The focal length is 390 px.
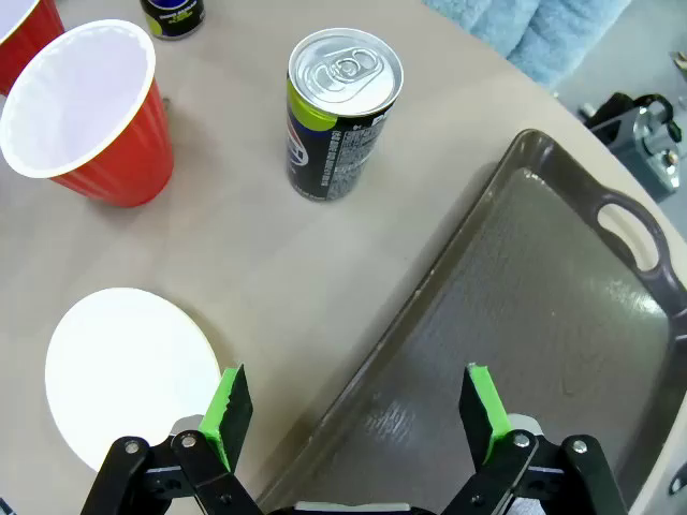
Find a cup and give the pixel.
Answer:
(91, 113)

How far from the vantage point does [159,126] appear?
195 mm

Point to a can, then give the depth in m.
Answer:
[342,113], 0.155 m

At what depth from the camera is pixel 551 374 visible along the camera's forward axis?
260mm

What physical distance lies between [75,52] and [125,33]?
38 mm

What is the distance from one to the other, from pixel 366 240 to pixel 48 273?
0.785ft

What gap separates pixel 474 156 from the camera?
286mm

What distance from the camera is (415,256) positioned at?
0.871ft

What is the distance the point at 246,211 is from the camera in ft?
0.84

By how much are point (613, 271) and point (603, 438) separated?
144mm

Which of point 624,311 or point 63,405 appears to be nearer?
point 63,405

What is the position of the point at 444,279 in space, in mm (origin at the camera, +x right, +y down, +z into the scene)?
(66, 9, 262)

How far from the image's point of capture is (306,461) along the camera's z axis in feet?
0.75

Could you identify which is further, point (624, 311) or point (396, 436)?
point (624, 311)

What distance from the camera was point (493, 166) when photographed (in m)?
0.29

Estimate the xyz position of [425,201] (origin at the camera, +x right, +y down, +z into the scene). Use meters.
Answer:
(0.055, -0.047, 0.274)

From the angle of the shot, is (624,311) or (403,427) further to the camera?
(624,311)

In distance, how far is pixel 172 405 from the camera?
187 mm

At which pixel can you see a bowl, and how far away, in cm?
(130, 376), 18.6 cm

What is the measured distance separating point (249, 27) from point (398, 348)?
0.29 metres
